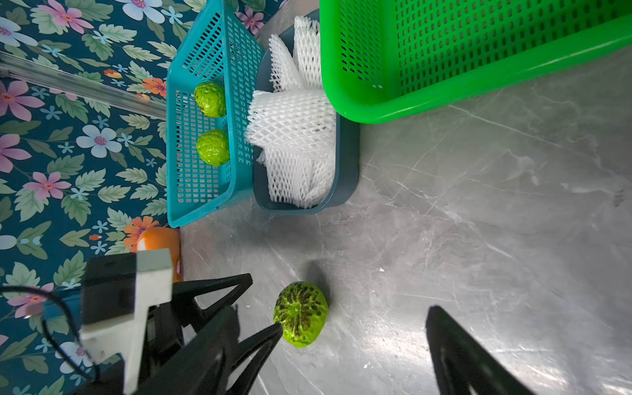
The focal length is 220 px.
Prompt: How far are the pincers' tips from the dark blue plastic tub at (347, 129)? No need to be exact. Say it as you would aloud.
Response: Twenty-one centimetres.

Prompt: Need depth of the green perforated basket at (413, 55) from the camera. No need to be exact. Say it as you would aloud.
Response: Twenty-six centimetres.

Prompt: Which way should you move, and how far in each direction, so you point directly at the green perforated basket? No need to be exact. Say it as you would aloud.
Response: Right ten centimetres, then up eleven centimetres.

